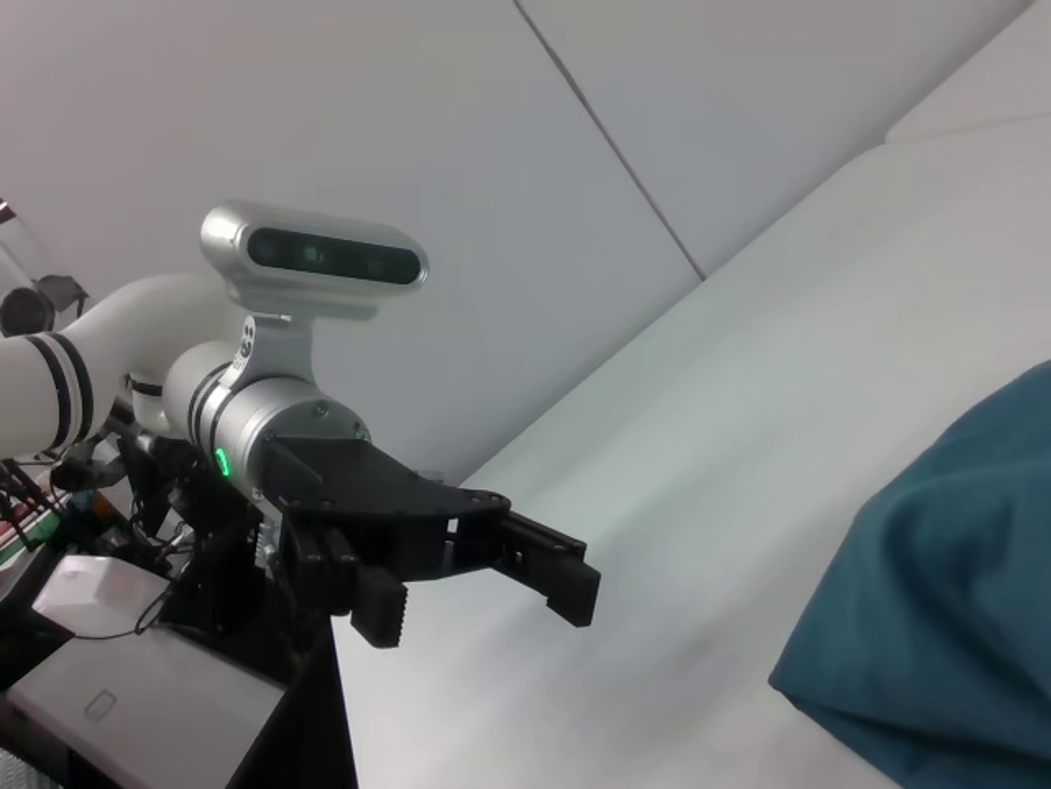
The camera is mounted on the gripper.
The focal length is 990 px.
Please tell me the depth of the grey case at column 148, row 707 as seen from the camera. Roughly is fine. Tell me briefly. From the lens, the grey case at column 148, row 707 is about 6 feet away.
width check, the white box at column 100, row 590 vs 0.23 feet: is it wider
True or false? true
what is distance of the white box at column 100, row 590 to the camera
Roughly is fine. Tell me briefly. Measured from the camera, the white box at column 100, row 590 is 6 feet away.
